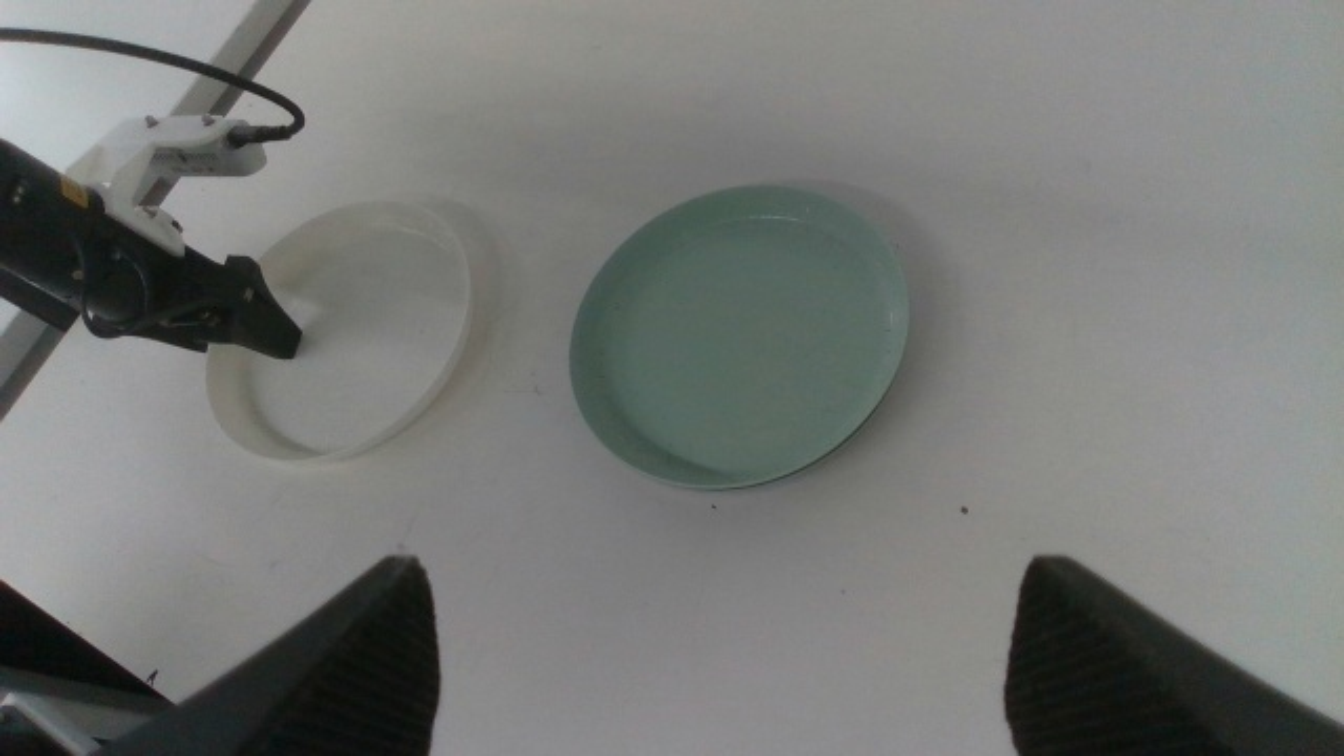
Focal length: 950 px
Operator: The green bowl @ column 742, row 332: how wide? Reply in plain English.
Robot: The estimated width of the green bowl @ column 742, row 332 is 18.6 cm.
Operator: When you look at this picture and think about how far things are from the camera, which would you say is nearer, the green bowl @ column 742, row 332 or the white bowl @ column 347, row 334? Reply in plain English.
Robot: Checking the green bowl @ column 742, row 332 against the white bowl @ column 347, row 334, the one with less depth is the green bowl.
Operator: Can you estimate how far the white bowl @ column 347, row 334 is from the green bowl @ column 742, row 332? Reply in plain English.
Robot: The segment joining the green bowl @ column 742, row 332 and the white bowl @ column 347, row 334 has a length of 26.5 cm.
